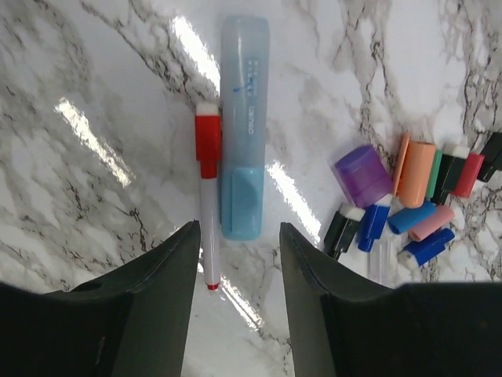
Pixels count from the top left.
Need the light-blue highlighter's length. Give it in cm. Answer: 11.7 centimetres.
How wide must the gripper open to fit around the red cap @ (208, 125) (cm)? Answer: 1.3 centimetres.
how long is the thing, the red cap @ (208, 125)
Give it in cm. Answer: 3.9 centimetres.
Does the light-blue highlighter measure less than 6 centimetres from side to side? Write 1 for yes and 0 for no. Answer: 1
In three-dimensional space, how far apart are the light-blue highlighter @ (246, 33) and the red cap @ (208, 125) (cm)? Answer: 4.9 centimetres.
